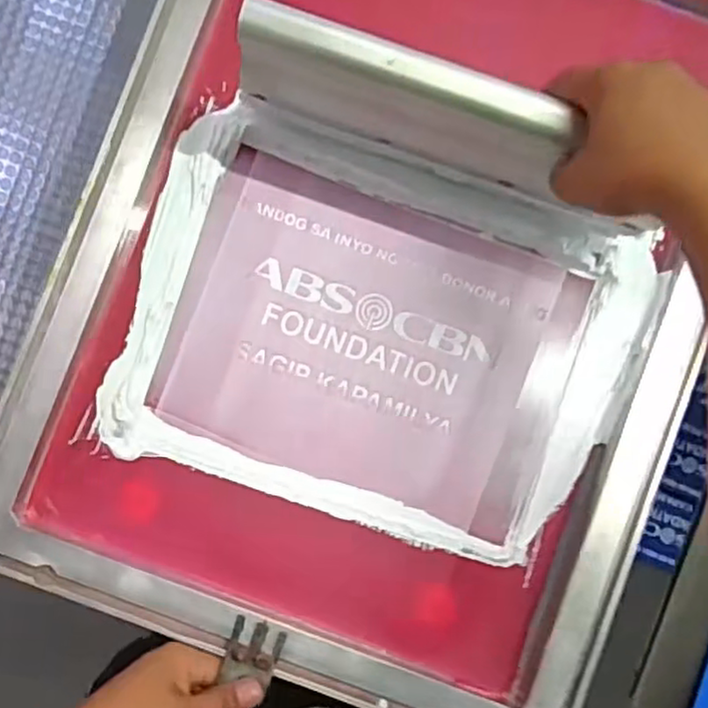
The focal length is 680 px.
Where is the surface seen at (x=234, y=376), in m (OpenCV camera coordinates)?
(-0.095, 0.019, 0.528)

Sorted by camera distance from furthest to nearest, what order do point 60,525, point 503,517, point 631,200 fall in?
1. point 503,517
2. point 60,525
3. point 631,200

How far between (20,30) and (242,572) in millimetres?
1310

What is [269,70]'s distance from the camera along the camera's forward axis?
0.474m

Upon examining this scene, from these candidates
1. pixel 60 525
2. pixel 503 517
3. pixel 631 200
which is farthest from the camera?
pixel 503 517

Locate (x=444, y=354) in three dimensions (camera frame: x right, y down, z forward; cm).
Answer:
(6.7, 0.3, 55.4)

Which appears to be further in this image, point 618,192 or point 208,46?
point 208,46

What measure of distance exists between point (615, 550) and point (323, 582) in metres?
0.218

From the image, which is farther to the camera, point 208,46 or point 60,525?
point 208,46

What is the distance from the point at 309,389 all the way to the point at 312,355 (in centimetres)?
2.7

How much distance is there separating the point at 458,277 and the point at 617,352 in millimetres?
135

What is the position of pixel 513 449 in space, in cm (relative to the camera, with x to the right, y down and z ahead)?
(12.1, 7.8, 55.5)

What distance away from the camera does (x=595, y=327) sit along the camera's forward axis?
57.3 centimetres

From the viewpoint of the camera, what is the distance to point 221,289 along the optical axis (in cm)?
53.6

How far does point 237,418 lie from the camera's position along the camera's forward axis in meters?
0.523

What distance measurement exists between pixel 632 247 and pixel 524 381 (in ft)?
0.421

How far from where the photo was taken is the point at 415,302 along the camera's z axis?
21.97 inches

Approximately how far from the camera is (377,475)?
53.3 centimetres

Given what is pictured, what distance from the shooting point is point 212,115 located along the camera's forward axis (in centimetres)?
55.5

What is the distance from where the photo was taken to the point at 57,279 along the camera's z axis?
49.5cm

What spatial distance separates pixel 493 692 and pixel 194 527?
26.5 centimetres

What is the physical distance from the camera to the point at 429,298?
560mm

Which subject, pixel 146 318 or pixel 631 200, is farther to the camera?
pixel 146 318
